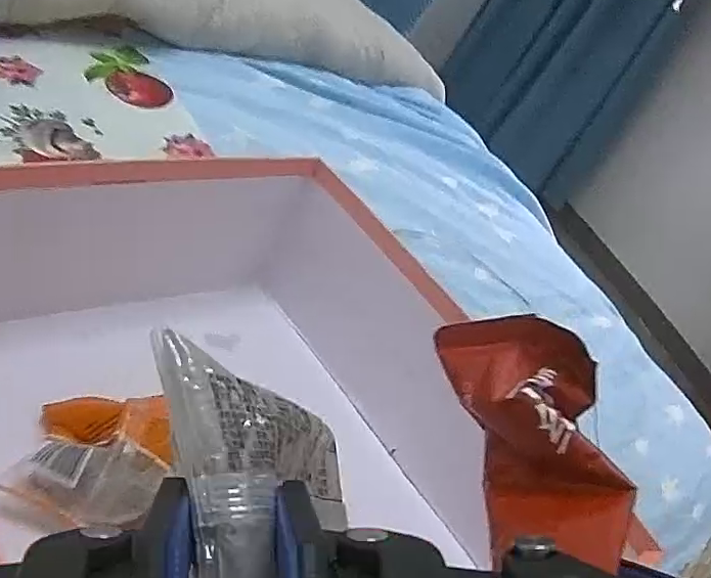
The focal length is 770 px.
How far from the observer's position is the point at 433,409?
18.96 inches

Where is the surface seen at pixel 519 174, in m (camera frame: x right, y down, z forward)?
(0.546, -0.377, 2.478)

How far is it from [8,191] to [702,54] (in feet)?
7.380

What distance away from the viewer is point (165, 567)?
0.099 metres

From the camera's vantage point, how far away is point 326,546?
111 millimetres

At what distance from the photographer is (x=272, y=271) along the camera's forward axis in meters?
0.568

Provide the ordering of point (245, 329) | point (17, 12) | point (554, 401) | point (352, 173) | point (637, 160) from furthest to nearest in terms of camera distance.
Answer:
point (637, 160)
point (352, 173)
point (17, 12)
point (245, 329)
point (554, 401)

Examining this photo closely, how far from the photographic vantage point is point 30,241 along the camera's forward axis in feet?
1.328

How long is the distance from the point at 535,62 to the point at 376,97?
5.299ft

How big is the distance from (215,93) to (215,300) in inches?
12.43

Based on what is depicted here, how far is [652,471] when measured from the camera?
672 millimetres

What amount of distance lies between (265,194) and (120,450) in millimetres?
217

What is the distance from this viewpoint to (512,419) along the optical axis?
0.739 feet

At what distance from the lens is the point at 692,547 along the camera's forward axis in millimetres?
650

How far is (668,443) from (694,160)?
173.0 cm

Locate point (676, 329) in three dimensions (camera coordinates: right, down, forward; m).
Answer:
(1.038, 0.120, 2.304)

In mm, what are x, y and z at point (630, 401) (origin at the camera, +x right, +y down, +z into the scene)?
(286, 111, 746)

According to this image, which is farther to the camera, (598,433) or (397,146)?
(397,146)

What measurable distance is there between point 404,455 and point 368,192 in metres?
0.344

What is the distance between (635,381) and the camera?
2.583 ft

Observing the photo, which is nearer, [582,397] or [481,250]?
[582,397]

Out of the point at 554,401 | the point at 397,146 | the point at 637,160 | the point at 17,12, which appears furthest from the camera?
the point at 637,160

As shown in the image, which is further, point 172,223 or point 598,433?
point 598,433
